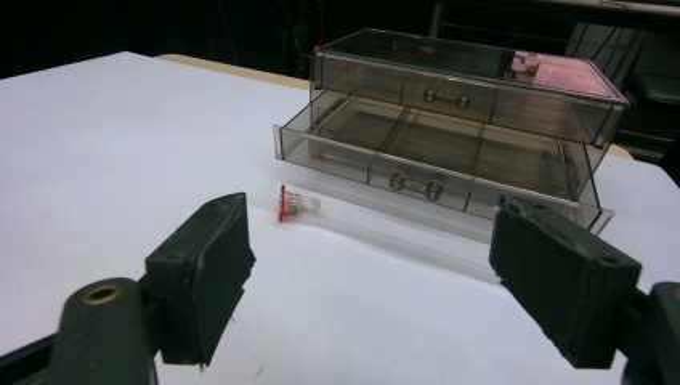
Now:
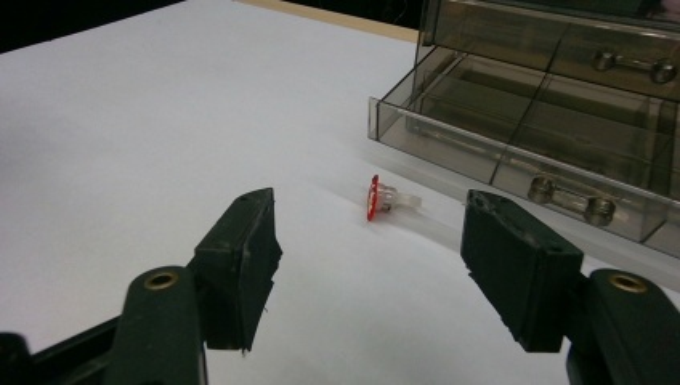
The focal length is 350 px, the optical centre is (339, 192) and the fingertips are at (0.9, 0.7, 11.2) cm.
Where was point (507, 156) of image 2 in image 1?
[376, 161]
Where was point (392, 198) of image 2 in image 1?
[296, 202]
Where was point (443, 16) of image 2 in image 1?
[328, 69]
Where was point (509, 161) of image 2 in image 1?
[376, 164]
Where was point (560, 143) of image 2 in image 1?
[418, 155]
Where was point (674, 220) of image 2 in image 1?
[475, 190]
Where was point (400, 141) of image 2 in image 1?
[300, 158]
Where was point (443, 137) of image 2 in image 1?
[336, 158]
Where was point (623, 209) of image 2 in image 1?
[446, 187]
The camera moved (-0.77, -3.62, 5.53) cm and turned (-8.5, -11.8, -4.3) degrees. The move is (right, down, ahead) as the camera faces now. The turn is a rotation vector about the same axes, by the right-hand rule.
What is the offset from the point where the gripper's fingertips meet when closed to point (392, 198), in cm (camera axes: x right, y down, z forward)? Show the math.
Match in image 1: (296, 202)
Lens distortion: small
Corrected for the turn = (296, 202) rotated by (8.5, 11.8, 4.3) degrees = (370, 149)
Disparity in y = 149 − 198 = -49 px
Pixels from centre = 149 − 192 = -43 px
Depth = (focal length × move down − pixels from centre × move ahead) ÷ disparity = (350 × (-3.62) − (-43) × 5.53) ÷ (-49) = (-1267 − (-237.79)) ÷ (-49) = -1029.21 ÷ (-49) = 21.0 cm
Right of the camera = (x − centre x) × depth ÷ focal length = (392 − 339) × 21.0 ÷ 350 = 3.2 cm
Down from the camera = (y − centre y) × depth ÷ focal length = (198 − 192) × 21.0 ÷ 350 = 0.4 cm
From the fingertips = (right, down, depth) − fingertips = (3.2, 0.4, 21.0) − (0.9, 0.7, 11.2) = (2.3, -0.3, 9.8) cm
Would the fingertips close on that exact spot? no
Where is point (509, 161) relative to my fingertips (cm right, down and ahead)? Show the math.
Match in image 1: (376, 164)
Lens distortion: small
Corrected for the turn = (376, 164) rotated by (8.5, 11.8, 4.3) degrees = (458, 114)
Disparity in x = 458 − 509 = -51 px
Pixels from centre = 458 − 339 = 119 px
Depth = (focal length × move right − pixels from centre × move ahead) ÷ disparity = (350 × (-0.77) − 119 × 5.53) ÷ (-51) = (-269.5 − 658.07) ÷ (-51) = -927.57 ÷ (-51) = 18.2 cm
Right of the camera = (x − centre x) × depth ÷ focal length = (509 − 339) × 18.2 ÷ 350 = 8.8 cm
Down from the camera = (y − centre y) × depth ÷ focal length = (161 − 192) × 18.2 ÷ 350 = -1.6 cm
From the fingertips = (right, down, depth) − fingertips = (8.8, -1.6, 18.2) − (0.9, 0.7, 11.2) = (7.9, -2.3, 7.0) cm
Would the fingertips close on that exact spot? no
